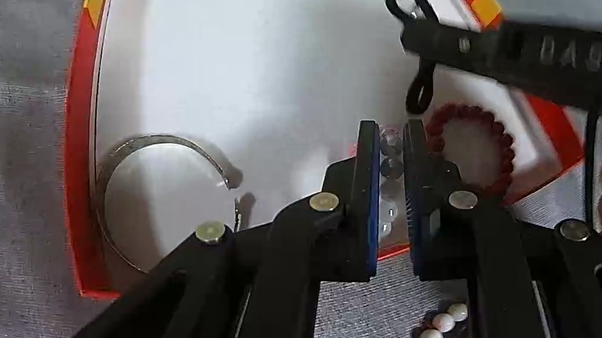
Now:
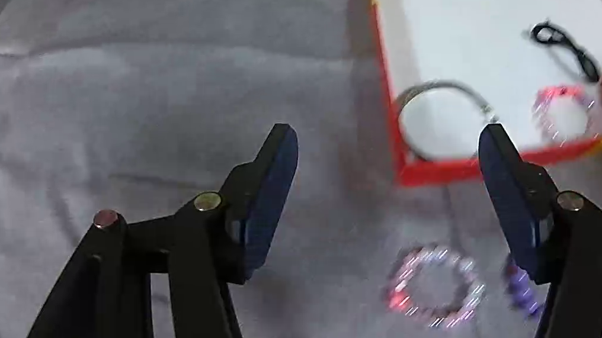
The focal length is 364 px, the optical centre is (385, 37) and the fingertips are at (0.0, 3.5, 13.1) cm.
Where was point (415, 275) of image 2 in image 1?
out of view
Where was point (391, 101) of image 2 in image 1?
[91, 161]
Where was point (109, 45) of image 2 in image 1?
out of view
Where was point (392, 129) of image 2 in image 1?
[80, 211]
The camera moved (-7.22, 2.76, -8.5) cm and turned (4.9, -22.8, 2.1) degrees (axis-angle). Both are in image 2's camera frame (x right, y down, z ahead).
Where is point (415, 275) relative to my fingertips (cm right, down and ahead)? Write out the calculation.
In image 1: out of view, so can't triangulate
Depth by eye ≈ 15.7 cm
Right of the camera ≈ 1.5 cm
Down from the camera ≈ 12.2 cm
Offset = (right, down, depth) - fingertips = (1.5, 12.2, 15.7) - (0.0, 3.5, 13.1) = (1.5, 8.7, 2.6) cm
Would the fingertips close on that exact spot? no
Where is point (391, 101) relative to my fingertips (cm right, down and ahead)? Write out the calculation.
In image 1: (91, 161)
Lens distortion: too large to triangulate
Depth by eye ≈ 20.7 cm
Right of the camera = (x - centre x) * depth / focal length = (391 - 385) * 20.7 / 364 = 0.3 cm
Down from the camera = (y - centre y) * depth / focal length = (101 - 37) * 20.7 / 364 = 3.6 cm
Offset = (right, down, depth) - fingertips = (0.3, 3.6, 20.7) - (0.0, 3.5, 13.1) = (0.3, 0.1, 7.6) cm
Would the fingertips close on that exact spot? no
